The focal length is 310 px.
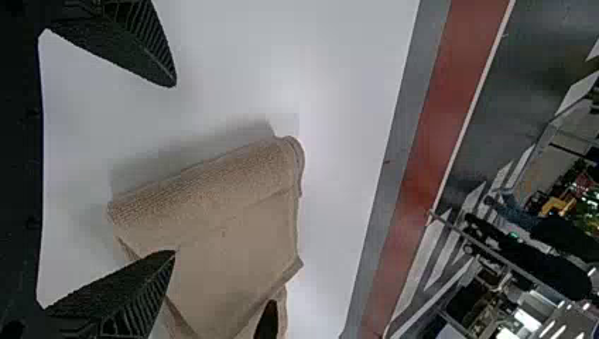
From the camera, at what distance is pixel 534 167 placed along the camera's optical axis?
628.3cm

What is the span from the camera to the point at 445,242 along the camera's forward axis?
4.672 metres

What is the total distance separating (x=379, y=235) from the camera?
9.336 feet

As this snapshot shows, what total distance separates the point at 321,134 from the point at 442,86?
7.188 ft

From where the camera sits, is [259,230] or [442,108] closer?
[259,230]

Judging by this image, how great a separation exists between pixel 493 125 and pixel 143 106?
13.125 feet

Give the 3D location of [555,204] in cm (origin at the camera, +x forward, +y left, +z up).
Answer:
(742.4, -628.5, -88.0)

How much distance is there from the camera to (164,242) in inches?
11.43

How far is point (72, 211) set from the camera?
0.237 meters

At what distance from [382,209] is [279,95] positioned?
7.981 feet

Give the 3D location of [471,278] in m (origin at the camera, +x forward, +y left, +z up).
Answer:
(8.028, -4.538, -2.932)

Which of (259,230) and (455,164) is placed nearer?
(259,230)

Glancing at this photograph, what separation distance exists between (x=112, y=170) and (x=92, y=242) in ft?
0.226

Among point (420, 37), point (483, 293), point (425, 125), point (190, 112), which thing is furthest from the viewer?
point (483, 293)

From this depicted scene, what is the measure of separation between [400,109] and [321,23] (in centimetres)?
184.2

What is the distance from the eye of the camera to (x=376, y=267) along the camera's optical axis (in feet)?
10.581

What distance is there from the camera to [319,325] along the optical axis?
2.229ft

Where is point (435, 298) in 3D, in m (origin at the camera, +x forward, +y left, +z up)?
(6.470, -2.901, -2.782)

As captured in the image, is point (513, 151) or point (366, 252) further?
point (513, 151)

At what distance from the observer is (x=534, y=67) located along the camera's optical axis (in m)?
3.393

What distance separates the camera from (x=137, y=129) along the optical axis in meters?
0.240

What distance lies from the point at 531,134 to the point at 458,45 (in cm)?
395.2

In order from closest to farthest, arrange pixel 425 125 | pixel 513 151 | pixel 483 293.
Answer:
pixel 425 125, pixel 513 151, pixel 483 293
